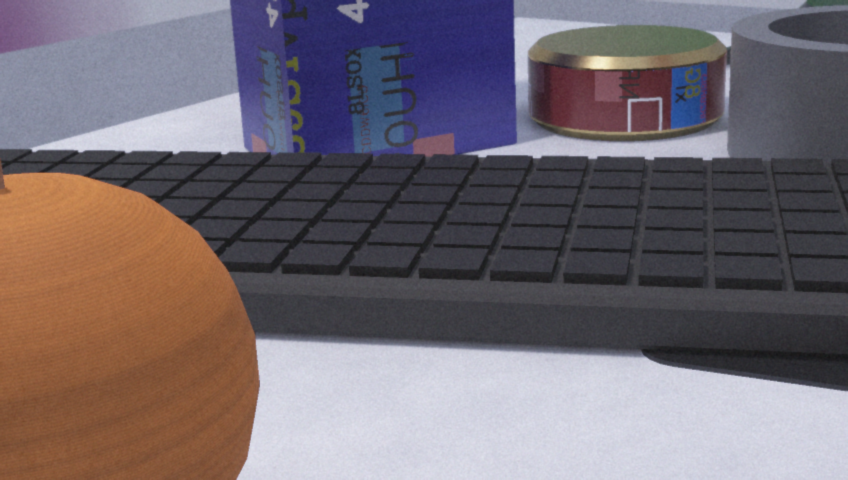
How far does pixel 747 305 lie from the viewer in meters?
0.294

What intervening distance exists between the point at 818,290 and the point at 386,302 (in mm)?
108

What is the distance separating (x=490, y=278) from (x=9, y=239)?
0.151 m

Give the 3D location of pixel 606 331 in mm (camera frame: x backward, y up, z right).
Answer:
(-303, -23, 46)

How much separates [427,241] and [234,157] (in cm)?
11.7

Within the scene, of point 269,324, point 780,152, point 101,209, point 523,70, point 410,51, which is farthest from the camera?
point 523,70

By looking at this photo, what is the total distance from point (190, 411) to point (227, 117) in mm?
394

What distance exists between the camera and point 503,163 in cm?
40.9

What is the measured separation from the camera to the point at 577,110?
0.498 m

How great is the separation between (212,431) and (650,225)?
6.98 inches

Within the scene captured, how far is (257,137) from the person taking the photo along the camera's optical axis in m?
0.496

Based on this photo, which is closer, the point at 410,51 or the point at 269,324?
the point at 269,324

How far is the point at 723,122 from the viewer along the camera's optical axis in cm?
52.1

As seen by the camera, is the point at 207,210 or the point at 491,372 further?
the point at 207,210

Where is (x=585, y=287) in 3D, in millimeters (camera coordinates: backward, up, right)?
(-308, -12, 41)

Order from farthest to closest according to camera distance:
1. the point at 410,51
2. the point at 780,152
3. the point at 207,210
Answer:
the point at 410,51
the point at 780,152
the point at 207,210

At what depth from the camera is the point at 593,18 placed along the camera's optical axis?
199.66 inches

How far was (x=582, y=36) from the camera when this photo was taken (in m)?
0.535

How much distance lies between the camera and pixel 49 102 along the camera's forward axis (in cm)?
398.8

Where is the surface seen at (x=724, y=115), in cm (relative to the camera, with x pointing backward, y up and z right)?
(-53.2, 5.5, 13.2)

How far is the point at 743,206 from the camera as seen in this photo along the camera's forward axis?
35.4 cm

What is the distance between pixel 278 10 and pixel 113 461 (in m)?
0.285

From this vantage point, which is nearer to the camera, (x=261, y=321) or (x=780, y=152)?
(x=261, y=321)
